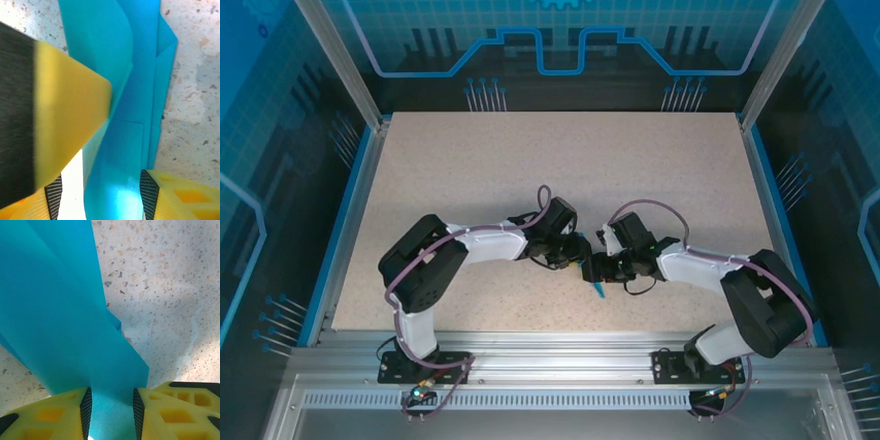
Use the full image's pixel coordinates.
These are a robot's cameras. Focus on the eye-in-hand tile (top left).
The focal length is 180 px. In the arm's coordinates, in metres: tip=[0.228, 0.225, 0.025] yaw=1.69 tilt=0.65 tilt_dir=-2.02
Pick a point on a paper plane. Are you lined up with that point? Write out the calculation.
Paper plane: pixel (134, 105)
Where the gripper would land if lowered straight down: (114, 167)
Gap right in the image ≈ 0.011 m
Gap up in the image ≈ 0.037 m
Image right, in the arm's axes = (cos(yaw), sin(yaw)) = (cos(1.69), sin(1.69)) = (-0.119, 0.993)
Image up, in the arm's axes = (-sin(yaw), cos(yaw)) = (-0.993, -0.119)
Move = gap right · image right + gap up · image up = 0.011 · (-0.119, 0.993) + 0.037 · (-0.993, -0.119) = (-0.038, 0.007) m
New position = tip + move = (0.228, 0.225) + (-0.038, 0.007) = (0.190, 0.232) m
Distance to move = √((-0.038)² + 0.007²) = 0.039 m
Lined up (within 0.02 m)? 0.039 ≥ 0.02, so no
